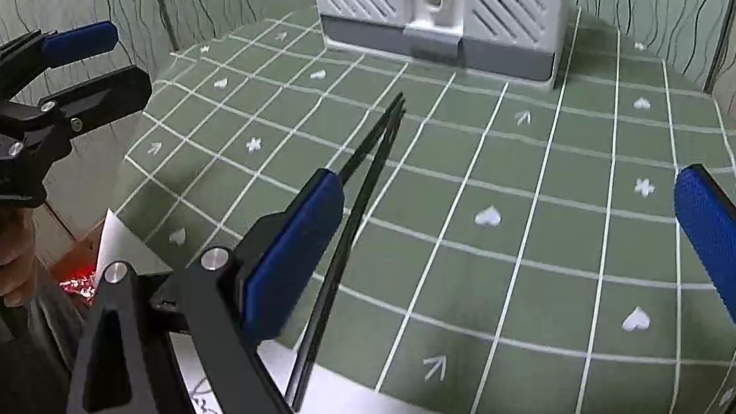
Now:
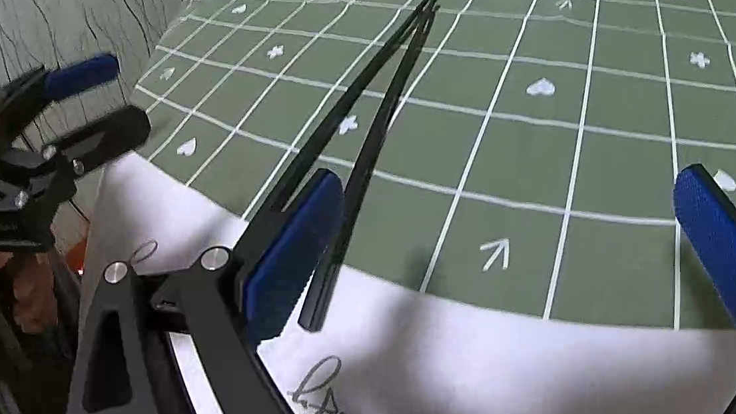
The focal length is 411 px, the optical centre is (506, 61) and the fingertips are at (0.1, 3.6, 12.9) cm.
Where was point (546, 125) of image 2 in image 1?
[488, 257]
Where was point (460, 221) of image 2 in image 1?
[408, 337]
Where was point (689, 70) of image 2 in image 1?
[631, 199]
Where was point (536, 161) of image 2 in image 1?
[476, 291]
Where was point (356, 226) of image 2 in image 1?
[325, 331]
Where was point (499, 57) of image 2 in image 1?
[455, 178]
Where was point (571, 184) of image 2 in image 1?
[502, 314]
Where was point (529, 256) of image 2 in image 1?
[461, 372]
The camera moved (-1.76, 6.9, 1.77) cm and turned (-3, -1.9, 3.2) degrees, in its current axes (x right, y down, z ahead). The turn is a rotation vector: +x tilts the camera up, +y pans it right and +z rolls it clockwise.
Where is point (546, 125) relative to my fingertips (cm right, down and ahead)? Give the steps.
In image 1: (488, 257)
Lens distortion: too large to triangulate
Estimated depth: about 20.5 cm
Right of the camera = (x - centre x) * depth / focal length = (546 - 506) * 20.5 / 411 = 2.0 cm
Down from the camera = (y - centre y) * depth / focal length = (125 - 61) * 20.5 / 411 = 3.2 cm
Offset = (right, down, depth) - fingertips = (2.0, 3.2, 20.5) - (0.1, 3.6, 12.9) = (1.9, -0.4, 7.6) cm
Between the fingers? no
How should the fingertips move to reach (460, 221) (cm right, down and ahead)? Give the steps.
In image 1: (408, 337)
Lens distortion: too large to triangulate
Estimated depth: about 16.3 cm
Right of the camera: about -1.9 cm
Down from the camera: about 6.7 cm
Offset = (right, down, depth) - fingertips = (-1.9, 6.7, 16.3) - (0.1, 3.6, 12.9) = (-2.0, 3.1, 3.4) cm
Between the fingers? no
